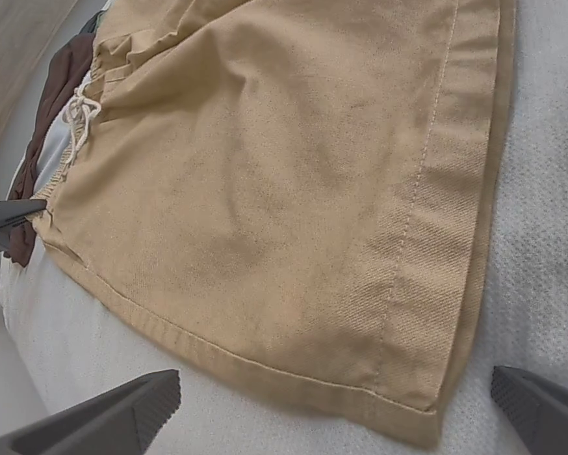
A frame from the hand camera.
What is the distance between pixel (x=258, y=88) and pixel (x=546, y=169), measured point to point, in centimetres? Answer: 14.4 centimetres
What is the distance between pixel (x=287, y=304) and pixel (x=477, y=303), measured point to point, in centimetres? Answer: 7.1 centimetres
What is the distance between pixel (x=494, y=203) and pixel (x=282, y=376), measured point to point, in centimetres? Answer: 9.5 centimetres
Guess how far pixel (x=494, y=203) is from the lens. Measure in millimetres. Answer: 91 millimetres
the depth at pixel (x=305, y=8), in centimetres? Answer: 16.3 centimetres
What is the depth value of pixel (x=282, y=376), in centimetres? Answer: 11.9 centimetres
